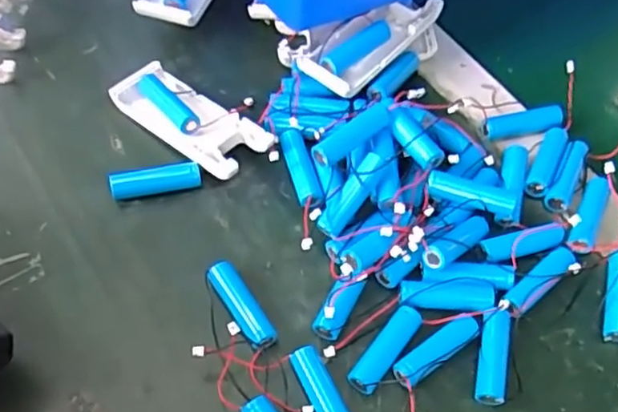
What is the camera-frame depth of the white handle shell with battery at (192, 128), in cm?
37.8
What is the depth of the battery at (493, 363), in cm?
32.5
